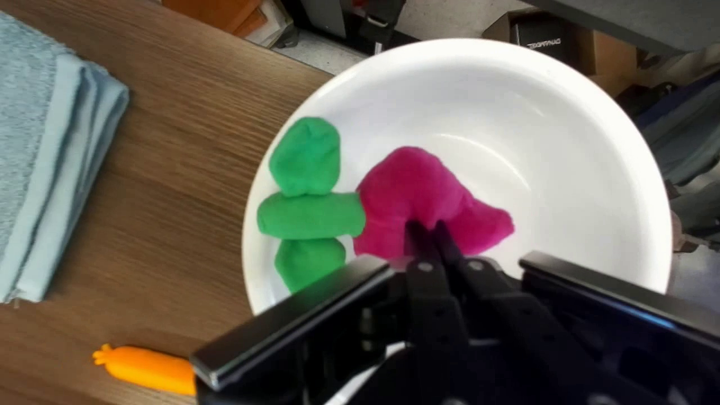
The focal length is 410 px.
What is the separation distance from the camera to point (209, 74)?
0.270 meters

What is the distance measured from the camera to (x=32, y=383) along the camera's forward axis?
0.302 metres

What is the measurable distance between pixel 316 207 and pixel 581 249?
0.168m

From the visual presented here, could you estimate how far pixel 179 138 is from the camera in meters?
0.276

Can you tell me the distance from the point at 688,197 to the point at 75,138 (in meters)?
0.941

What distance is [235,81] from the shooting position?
0.270 m

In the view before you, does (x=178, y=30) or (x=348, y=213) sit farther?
(x=178, y=30)

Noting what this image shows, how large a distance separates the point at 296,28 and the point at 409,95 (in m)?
0.771

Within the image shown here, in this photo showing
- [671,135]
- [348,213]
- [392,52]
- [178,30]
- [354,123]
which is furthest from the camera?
[671,135]

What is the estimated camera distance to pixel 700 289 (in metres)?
1.165

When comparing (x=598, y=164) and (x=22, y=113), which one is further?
(x=22, y=113)

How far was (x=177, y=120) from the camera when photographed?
27.4cm

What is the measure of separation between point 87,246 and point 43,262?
0.026m

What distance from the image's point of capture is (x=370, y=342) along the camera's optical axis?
4.56 inches

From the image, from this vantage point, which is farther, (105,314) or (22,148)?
(105,314)

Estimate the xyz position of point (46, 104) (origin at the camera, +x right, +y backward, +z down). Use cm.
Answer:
(-18.7, -24.5, -5.9)

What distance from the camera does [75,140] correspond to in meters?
0.257

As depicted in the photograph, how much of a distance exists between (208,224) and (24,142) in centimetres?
11.8

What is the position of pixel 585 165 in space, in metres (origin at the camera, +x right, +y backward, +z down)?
(0.121, -0.223, -0.021)

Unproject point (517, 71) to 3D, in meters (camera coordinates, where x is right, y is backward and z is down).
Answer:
(0.075, -0.198, -0.064)

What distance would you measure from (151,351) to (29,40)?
21.1 cm

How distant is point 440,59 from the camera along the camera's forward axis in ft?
0.655

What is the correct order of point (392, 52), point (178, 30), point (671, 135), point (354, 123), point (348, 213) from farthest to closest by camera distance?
point (671, 135)
point (178, 30)
point (354, 123)
point (392, 52)
point (348, 213)
